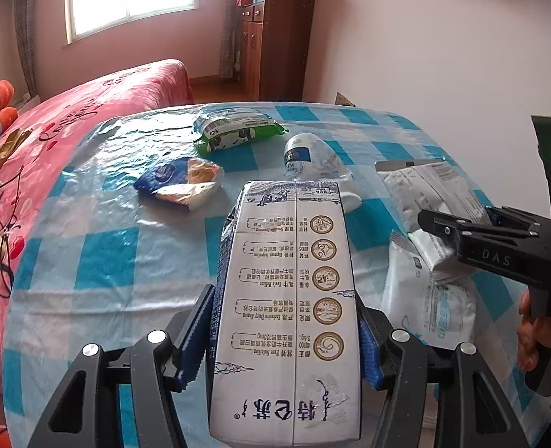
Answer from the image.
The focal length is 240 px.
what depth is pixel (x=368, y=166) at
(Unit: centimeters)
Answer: Approx. 26.5 centimeters
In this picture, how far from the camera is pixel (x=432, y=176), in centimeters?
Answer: Approx. 19.1 centimeters
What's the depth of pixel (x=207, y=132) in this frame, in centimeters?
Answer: Approx. 23.7 centimeters
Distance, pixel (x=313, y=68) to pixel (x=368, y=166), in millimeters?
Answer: Approx. 1344 millimeters
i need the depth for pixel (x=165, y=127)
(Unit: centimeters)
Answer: Approx. 28.7 centimeters
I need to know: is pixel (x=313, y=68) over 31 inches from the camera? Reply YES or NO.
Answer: YES
